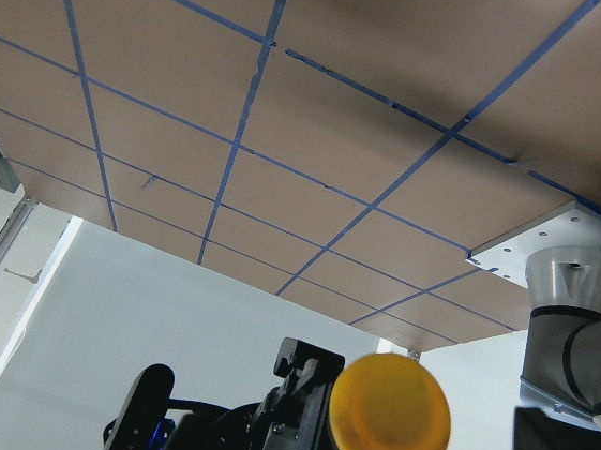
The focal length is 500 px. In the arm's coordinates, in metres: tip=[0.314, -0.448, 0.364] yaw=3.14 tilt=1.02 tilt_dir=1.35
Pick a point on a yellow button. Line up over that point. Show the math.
Yellow button: pixel (390, 421)
Going straight down, the gripper lands at: (359, 421)
Offset right in the image: about 0.010 m
Offset up in the image: about 0.004 m
Image right, in the arm's axes = (cos(yaw), sin(yaw)) = (cos(3.14), sin(3.14)) = (-1.000, 0.002)
Image up, in the arm's axes = (-sin(yaw), cos(yaw)) = (-0.002, -1.000)
Move = offset right * image right + offset up * image up = 0.010 * (-1.000, 0.002) + 0.004 * (-0.002, -1.000) = (-0.010, -0.004) m
Target = tip + move = (0.314, -0.448) + (-0.010, -0.004) = (0.304, -0.452) m
Distance to move = sqrt((-0.010)^2 + (-0.004)^2) = 0.011 m
Lined up to begin with (within 0.02 m)? 0.011 < 0.02, so yes
